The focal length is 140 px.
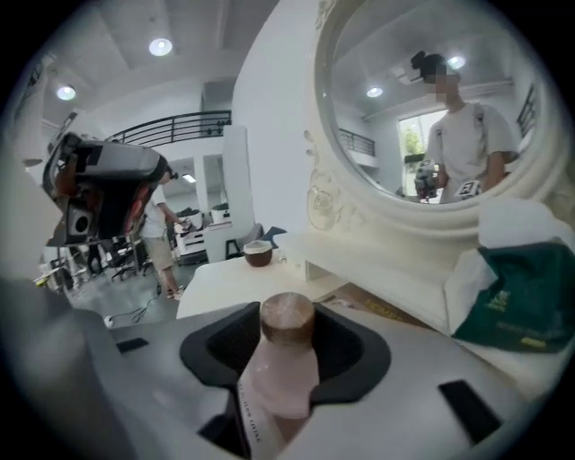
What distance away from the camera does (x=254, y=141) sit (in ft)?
3.32

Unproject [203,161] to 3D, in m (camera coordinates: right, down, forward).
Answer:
(-2.017, -1.734, 2.723)

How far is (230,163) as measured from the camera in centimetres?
132.3

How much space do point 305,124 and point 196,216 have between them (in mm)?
2731

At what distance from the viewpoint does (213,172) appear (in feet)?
10.40

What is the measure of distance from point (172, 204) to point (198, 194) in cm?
81.9

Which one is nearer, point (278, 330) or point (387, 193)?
point (278, 330)

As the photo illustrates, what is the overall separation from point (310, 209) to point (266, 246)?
18.7 centimetres

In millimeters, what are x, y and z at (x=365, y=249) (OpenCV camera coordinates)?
(165, 34, 266)

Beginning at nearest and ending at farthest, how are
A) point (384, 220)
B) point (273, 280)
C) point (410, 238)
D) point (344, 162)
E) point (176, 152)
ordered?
point (410, 238), point (384, 220), point (344, 162), point (273, 280), point (176, 152)

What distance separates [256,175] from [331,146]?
97.8cm

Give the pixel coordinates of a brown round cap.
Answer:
(288, 319)

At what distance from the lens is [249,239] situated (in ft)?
4.46

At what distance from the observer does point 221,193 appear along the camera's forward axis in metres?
3.36

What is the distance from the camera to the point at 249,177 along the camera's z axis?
4.708 feet

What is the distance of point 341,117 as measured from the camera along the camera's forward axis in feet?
0.90

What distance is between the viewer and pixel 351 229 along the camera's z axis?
29.7cm

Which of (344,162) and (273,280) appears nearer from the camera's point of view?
(344,162)

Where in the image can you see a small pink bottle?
(277, 382)
